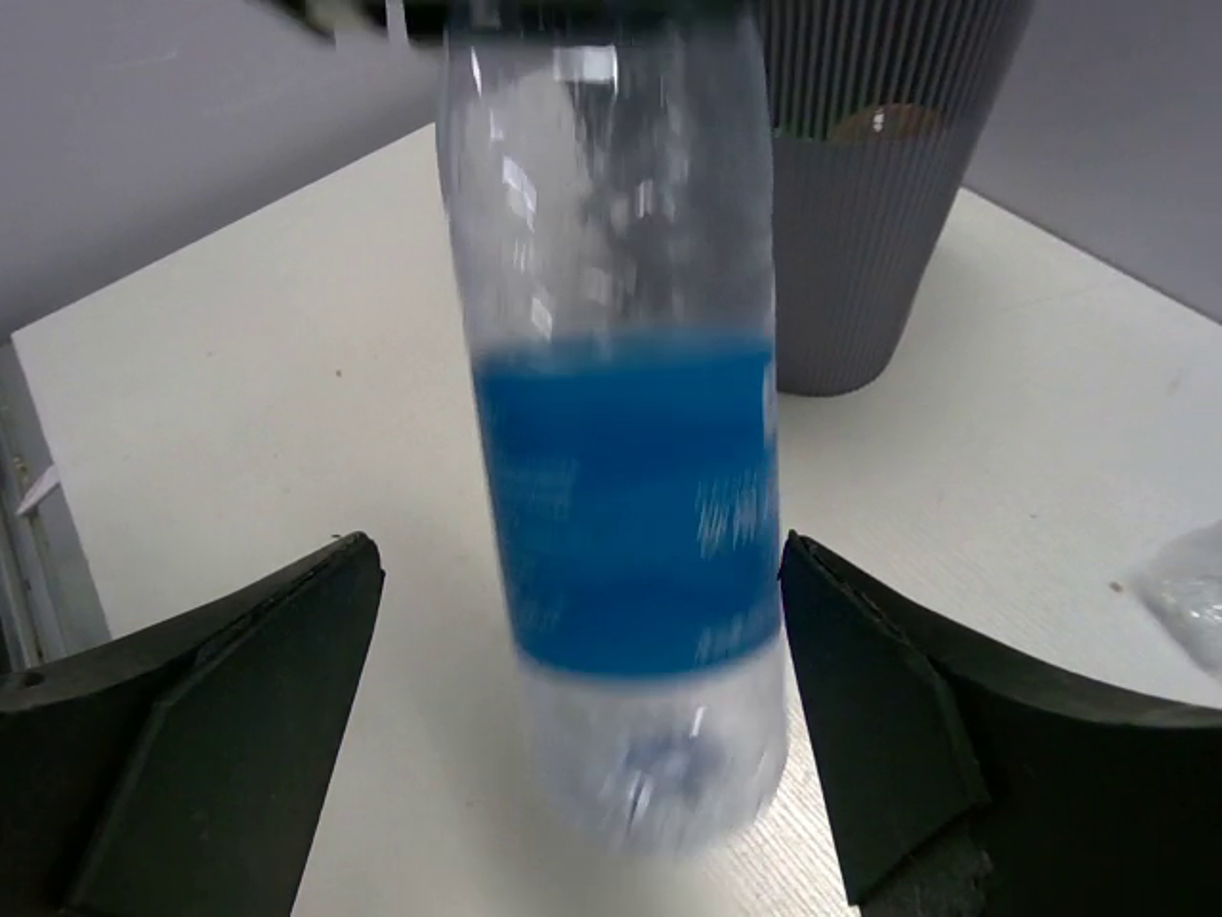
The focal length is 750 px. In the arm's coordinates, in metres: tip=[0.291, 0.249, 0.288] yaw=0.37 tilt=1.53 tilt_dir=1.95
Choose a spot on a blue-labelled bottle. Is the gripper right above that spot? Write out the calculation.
Blue-labelled bottle: at (631, 497)
Spot straight below the gripper: (579, 553)
Error right in the image ≈ 0.012 m
Error up in the image ≈ 0.000 m
Image right, in the arm's axes = (cos(yaw), sin(yaw)) = (cos(0.37), sin(0.37)) = (0.932, 0.362)
Image up, in the arm's axes = (-sin(yaw), cos(yaw)) = (-0.362, 0.932)
Move = error right × image right + error up × image up = 0.012 × (0.932, 0.362) + 0.000 × (-0.362, 0.932) = (0.011, 0.004) m
Goal = tip + move = (0.291, 0.249) + (0.011, 0.004) = (0.302, 0.253) m
Length of the move = √(0.011² + 0.004²) = 0.012 m
Lined up (within 0.02 m)? 0.012 < 0.02, so yes
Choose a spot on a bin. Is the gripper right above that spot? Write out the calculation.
Bin: at (869, 191)
Spot straight below the gripper: (579, 553)
Error right in the image ≈ 0.120 m
Error up in the image ≈ 0.248 m
Image right, in the arm's axes = (cos(yaw), sin(yaw)) = (cos(0.37), sin(0.37)) = (0.932, 0.362)
Image up, in the arm's axes = (-sin(yaw), cos(yaw)) = (-0.362, 0.932)
Move = error right × image right + error up × image up = 0.120 × (0.932, 0.362) + 0.248 × (-0.362, 0.932) = (0.022, 0.275) m
Goal = tip + move = (0.291, 0.249) + (0.022, 0.275) = (0.313, 0.524) m
Length of the move = √(0.022² + 0.275²) = 0.276 m
Lined up (within 0.02 m)? 0.276 ≥ 0.02, so no
